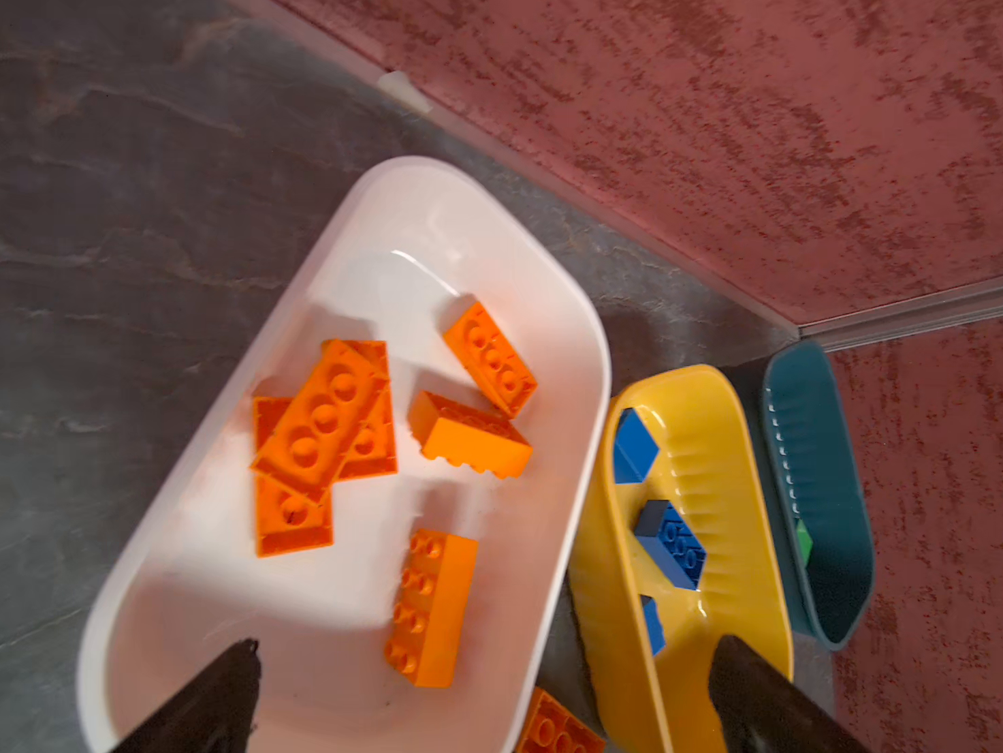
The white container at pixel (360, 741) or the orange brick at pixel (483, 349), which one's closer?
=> It looks like the white container is nearer.
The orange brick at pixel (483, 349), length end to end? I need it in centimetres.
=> About 6.4cm, I think.
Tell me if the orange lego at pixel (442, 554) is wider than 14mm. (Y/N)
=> Y
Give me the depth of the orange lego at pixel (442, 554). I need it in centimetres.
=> Close to 22.4cm.
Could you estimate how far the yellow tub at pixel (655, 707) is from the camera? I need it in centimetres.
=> Close to 25.1cm.
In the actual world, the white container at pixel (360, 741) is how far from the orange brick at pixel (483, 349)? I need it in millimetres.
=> The distance is about 196mm.
